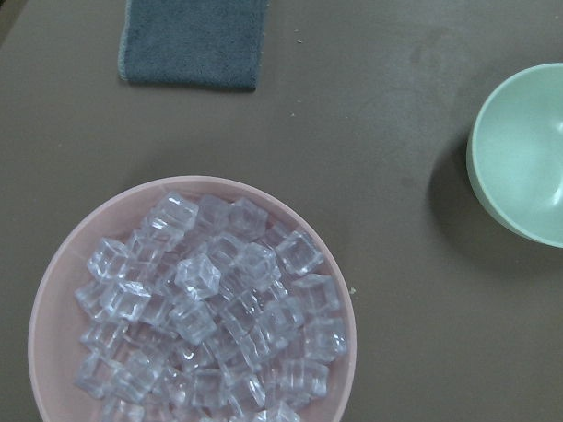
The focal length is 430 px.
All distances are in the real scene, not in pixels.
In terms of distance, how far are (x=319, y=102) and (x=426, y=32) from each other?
4.47 inches

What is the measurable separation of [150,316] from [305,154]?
0.591 feet

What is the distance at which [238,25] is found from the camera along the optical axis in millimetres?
375

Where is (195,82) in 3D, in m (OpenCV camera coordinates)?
(-0.075, -0.113, 0.373)

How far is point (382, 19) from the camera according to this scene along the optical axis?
1.248 feet

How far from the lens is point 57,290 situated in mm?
275

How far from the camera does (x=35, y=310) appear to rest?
10.35 inches

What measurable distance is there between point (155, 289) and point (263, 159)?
0.465 feet

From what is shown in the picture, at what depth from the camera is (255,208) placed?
284 millimetres

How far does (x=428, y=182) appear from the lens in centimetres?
35.8

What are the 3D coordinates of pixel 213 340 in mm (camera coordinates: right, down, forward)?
(-48, 90, 297)

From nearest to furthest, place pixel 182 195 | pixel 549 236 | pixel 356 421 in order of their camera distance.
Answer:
pixel 182 195
pixel 549 236
pixel 356 421

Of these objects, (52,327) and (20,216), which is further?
(20,216)

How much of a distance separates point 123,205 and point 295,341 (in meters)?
0.14

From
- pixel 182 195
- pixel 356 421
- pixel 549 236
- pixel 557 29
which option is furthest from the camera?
pixel 557 29

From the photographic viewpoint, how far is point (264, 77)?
37.9cm

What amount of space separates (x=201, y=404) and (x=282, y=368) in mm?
63

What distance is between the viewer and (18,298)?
364 millimetres

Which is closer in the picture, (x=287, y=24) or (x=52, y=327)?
(x=52, y=327)

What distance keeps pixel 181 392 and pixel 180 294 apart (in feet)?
0.23

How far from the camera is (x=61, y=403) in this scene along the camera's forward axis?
270mm

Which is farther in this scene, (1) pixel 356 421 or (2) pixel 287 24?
(2) pixel 287 24

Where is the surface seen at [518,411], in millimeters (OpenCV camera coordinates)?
(185, 156, 331)
